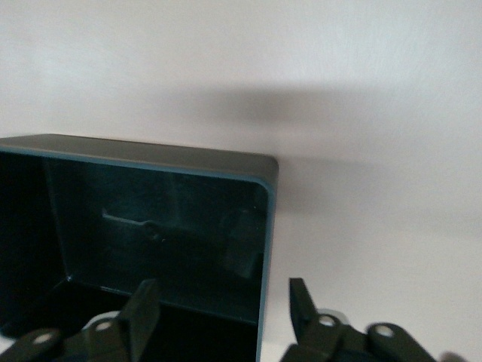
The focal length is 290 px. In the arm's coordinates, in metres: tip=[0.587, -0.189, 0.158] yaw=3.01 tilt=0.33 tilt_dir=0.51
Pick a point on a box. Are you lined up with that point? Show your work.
Box: at (102, 215)
Spot straight below the gripper: (272, 191)
Error right in the picture ≈ -0.226 m
Error up in the picture ≈ -0.052 m
Picture right, in the arm's axes = (cos(yaw), sin(yaw)) = (cos(3.01), sin(3.01)) = (-0.991, 0.131)
Picture up, in the arm's axes = (-sin(yaw), cos(yaw)) = (-0.131, -0.991)
Move = error right · picture right + error up · picture up = -0.226 · (-0.991, 0.131) + (-0.052) · (-0.131, -0.991) = (0.231, 0.022) m
Target = tip + move = (0.587, -0.189) + (0.231, 0.022) = (0.818, -0.167) m
Length of the move = √(0.231² + 0.022²) = 0.232 m
Lined up (within 0.02 m)? 0.232 ≥ 0.02, so no
